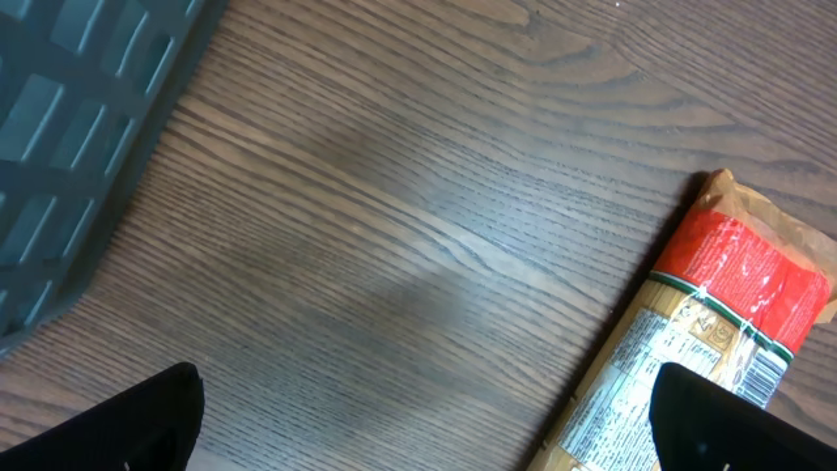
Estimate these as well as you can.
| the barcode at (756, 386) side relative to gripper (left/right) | right |
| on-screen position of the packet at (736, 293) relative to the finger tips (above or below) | above |
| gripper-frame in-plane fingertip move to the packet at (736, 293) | right by 15.4 cm / down by 4.3 cm |
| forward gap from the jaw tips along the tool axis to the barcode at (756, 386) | 8.3 cm |
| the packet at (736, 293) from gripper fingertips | 18.9 cm |
